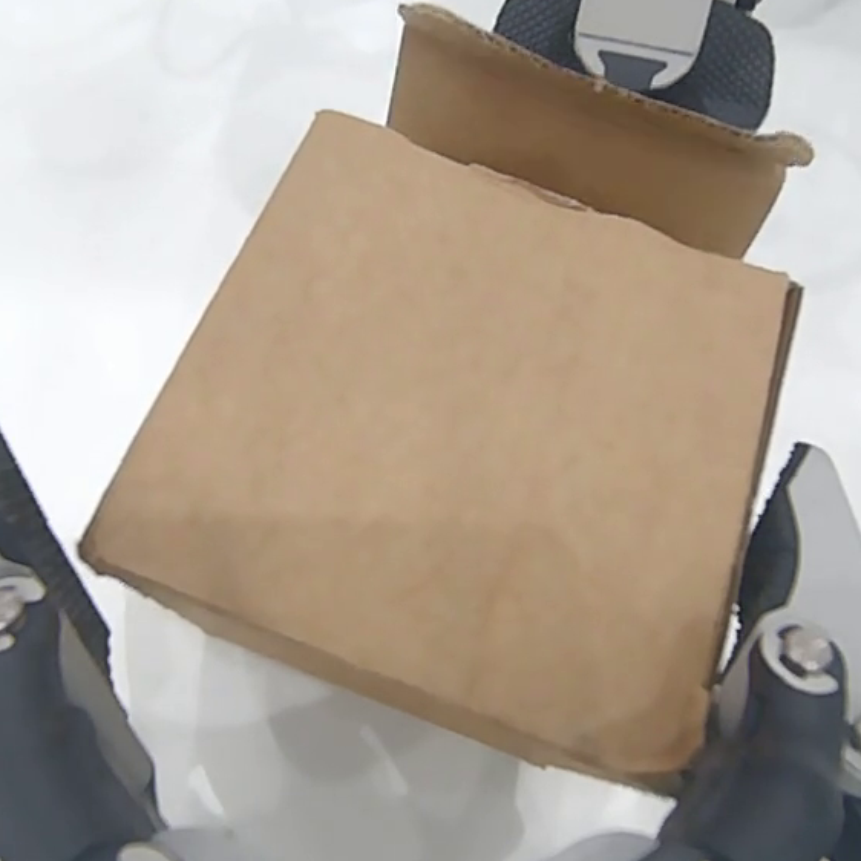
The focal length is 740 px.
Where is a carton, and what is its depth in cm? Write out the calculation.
Location: (460, 423)
Opposite edges: (225, 275), (755, 486)
Size in pixels = sqrt((755 - 225)^2 + (486 - 275)^2) = 570 px
Real size: about 8.4 cm
Distance = focal length * real size / size in pixels = 740 * 8.4 / 570 = 10.9 cm
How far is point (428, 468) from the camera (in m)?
0.099
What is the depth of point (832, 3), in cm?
26.1
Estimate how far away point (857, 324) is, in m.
0.206
